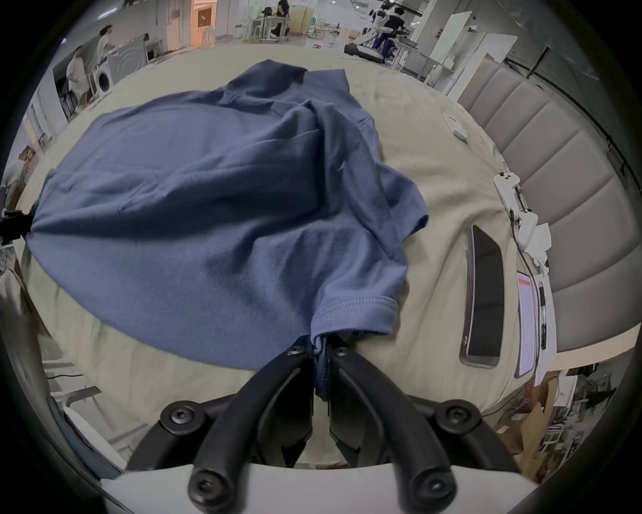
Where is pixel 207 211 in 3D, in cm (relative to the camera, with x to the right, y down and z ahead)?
(-9.3, -3.7, 13.5)

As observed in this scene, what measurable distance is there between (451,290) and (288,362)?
6.26 inches

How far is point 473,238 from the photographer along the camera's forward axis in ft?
0.58

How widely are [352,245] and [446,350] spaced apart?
12.4cm

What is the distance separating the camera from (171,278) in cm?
11.8

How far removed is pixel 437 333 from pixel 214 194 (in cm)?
21.3

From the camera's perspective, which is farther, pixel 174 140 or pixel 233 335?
pixel 174 140

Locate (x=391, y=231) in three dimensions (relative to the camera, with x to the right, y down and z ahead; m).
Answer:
(0.054, -0.020, 0.140)

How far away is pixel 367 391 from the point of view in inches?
2.25

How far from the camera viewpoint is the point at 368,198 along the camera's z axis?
0.14 metres

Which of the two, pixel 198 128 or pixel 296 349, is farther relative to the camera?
pixel 198 128

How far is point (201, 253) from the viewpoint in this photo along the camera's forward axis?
125 mm

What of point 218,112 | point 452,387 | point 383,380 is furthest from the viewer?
point 218,112

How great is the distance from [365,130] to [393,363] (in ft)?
0.84

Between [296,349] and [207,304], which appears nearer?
[296,349]

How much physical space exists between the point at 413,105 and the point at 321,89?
0.831ft

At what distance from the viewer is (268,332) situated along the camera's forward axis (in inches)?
4.64

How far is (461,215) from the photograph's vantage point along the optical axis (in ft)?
0.64

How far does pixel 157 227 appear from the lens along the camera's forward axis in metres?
0.12

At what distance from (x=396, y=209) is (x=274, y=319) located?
0.14 m

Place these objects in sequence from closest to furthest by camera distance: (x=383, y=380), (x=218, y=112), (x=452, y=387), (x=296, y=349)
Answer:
(x=383, y=380) < (x=296, y=349) < (x=452, y=387) < (x=218, y=112)

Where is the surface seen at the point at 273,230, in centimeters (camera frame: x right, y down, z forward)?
(-3.7, -2.1, 14.2)

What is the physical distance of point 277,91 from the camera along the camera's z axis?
0.696ft
